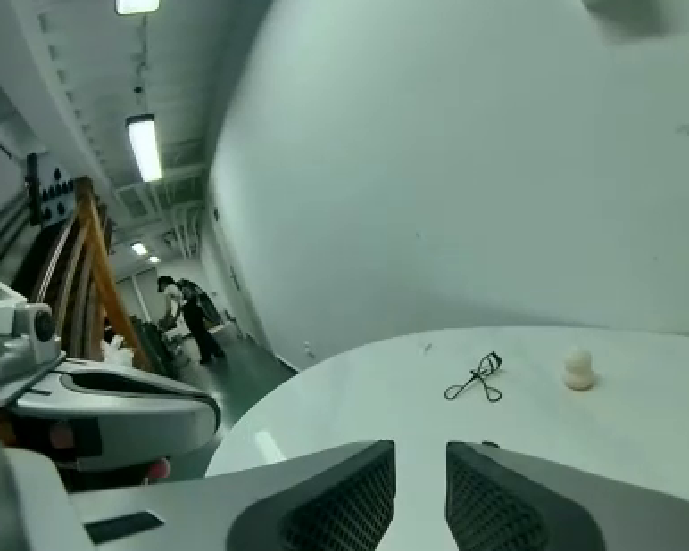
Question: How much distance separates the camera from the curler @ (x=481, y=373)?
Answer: 34.8 cm

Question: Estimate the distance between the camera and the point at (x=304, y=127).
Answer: 99.7 cm

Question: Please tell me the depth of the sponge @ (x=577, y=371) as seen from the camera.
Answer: 23.2 cm

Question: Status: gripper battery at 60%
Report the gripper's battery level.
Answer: 60%

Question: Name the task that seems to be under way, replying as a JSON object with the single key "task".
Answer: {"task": "reaching toward small items on a table, probably to pick one up"}

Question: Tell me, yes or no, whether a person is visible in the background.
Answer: Yes, a person is visible in the background on the left.

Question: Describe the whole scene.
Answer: A gripper with two dark, textured fingertips is held over a round white table, on which sit a dark eyelash curler and a small cream-coloured, gourd-shaped object. A plain pale wall rises behind the table. To the left, a long room with ceiling lights stretches back to a person who is leaning forward.

